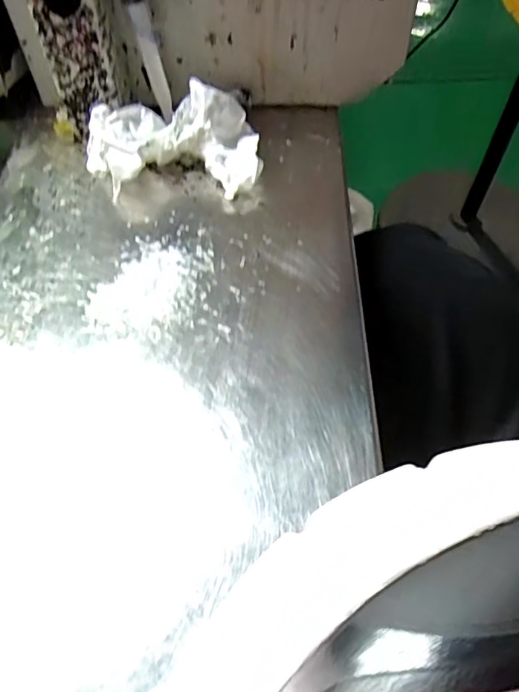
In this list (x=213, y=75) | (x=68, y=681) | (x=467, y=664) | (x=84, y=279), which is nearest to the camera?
(x=467, y=664)

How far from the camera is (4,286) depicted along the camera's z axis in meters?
0.309

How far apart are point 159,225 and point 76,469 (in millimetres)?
160

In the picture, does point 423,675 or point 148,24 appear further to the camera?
point 148,24

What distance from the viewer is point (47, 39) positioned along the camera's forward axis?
319 millimetres

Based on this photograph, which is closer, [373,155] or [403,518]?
[403,518]

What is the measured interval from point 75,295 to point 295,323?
0.129 m

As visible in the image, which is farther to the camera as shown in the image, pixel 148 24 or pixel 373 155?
pixel 373 155

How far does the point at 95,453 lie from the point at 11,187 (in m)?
0.205

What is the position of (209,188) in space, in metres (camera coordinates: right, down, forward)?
(-0.034, -0.106, 0.353)

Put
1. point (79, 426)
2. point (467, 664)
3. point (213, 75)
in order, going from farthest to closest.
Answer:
point (213, 75), point (79, 426), point (467, 664)

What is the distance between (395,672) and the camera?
102mm

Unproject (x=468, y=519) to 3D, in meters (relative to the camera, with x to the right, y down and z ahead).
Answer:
(0.047, 0.039, 0.119)

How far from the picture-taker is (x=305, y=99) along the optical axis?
397 mm

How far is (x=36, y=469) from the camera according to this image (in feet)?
0.837

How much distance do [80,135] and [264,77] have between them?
0.140 meters

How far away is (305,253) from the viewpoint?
1.043 feet

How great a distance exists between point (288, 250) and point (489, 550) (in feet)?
0.763

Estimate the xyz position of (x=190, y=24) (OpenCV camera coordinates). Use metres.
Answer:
(-0.046, -0.215, 0.350)

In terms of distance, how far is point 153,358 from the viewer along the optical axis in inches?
11.13

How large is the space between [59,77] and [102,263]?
0.132m

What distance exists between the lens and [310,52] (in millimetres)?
367

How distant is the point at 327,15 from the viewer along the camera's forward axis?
345 mm
